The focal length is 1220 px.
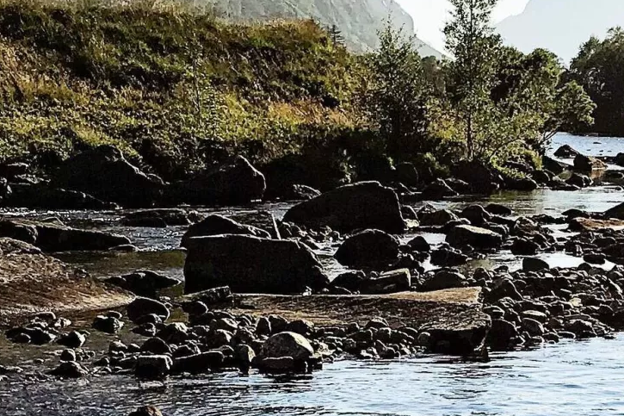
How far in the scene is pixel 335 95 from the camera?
200 ft

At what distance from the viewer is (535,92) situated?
215 feet

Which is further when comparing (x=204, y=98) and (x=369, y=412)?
(x=204, y=98)

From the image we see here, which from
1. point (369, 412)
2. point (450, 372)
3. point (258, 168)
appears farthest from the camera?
point (258, 168)

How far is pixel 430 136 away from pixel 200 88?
34.7ft

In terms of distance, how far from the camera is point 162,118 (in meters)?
50.7

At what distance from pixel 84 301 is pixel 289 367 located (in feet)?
20.5

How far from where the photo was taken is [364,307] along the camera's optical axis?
1938 centimetres

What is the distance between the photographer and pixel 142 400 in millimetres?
13477

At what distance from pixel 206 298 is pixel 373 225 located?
15307 millimetres

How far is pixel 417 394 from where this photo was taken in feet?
45.7

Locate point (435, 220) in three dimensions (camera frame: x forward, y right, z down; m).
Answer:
(36.19, 3.66, 0.38)

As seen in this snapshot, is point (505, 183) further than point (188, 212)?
Yes

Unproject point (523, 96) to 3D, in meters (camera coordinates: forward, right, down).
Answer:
(60.50, 10.58, -5.57)

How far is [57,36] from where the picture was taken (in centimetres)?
5605

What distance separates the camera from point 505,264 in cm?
2667

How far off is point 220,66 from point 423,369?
4492 centimetres

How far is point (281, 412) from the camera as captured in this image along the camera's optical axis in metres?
12.9

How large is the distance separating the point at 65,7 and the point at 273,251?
38307 mm

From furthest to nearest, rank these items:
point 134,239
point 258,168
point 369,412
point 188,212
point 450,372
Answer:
1. point 258,168
2. point 188,212
3. point 134,239
4. point 450,372
5. point 369,412

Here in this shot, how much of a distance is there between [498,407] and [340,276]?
10.1 m

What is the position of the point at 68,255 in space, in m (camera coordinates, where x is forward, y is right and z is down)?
(27.94, -5.39, 1.06)

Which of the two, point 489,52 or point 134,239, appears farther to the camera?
point 489,52
